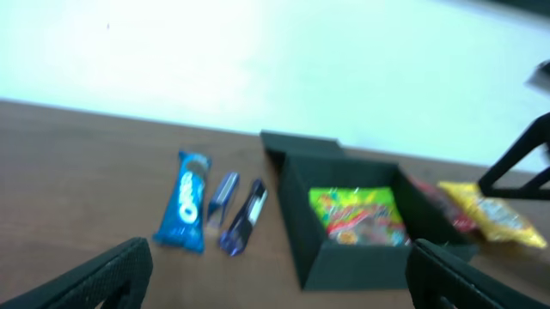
> For this photo, is the spot at column 279, row 197 or the spot at column 517, row 101 closer to the camera? Format: JSON
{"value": "spot at column 279, row 197"}
> The spot at column 461, row 57 — depth (inches)? Roughly is fine. Format: JSON
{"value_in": 26}
> Kindly provide the distance between the spot at column 461, row 57 and the spot at column 517, row 101. Answer in inches. Roughly is fine. Format: JSON
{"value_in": 10}
> Please report the distance between the lens and the spot at column 225, row 45. Answer in inches. Roughly is fine. Format: JSON
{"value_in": 23}
> what is distance of the spot at column 519, row 91 to the camera
Answer in inches. Roughly is fine. Format: JSON
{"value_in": 29}
